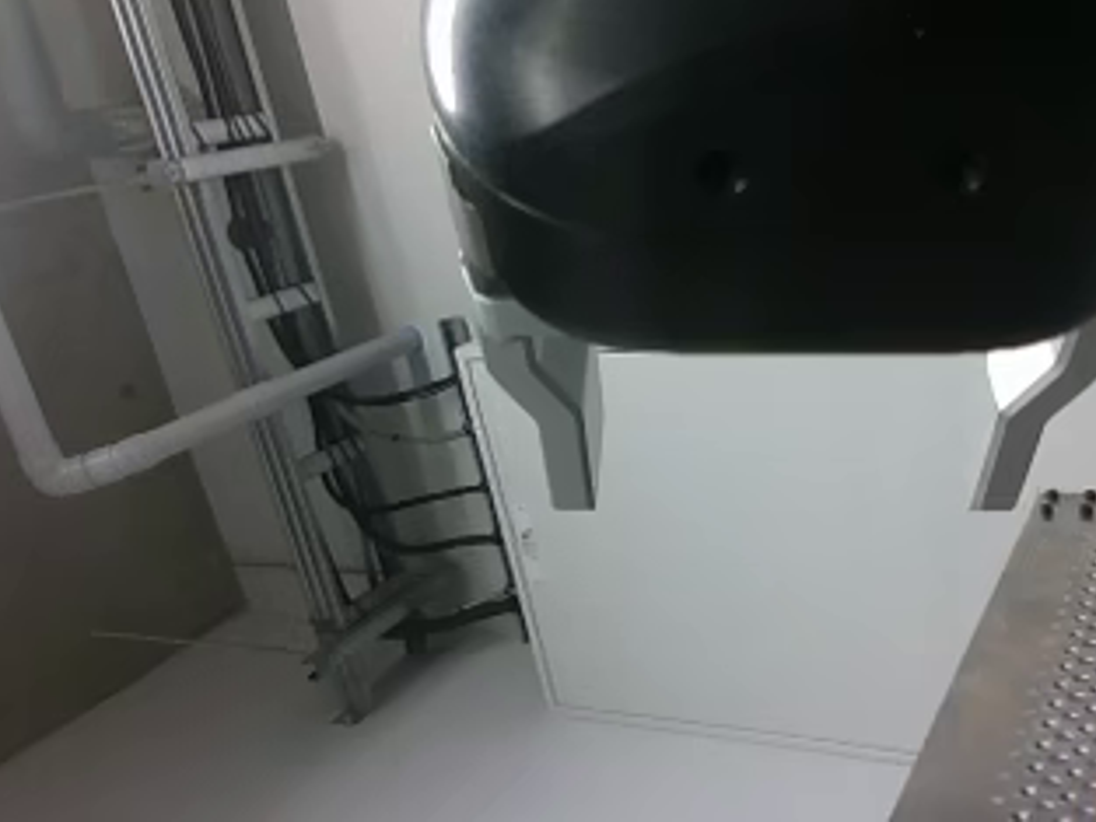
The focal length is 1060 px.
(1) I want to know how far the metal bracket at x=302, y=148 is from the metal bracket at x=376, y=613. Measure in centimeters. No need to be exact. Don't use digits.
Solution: eighty-seven centimetres
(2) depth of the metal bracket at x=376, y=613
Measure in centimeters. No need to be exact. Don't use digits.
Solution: two hundred six centimetres
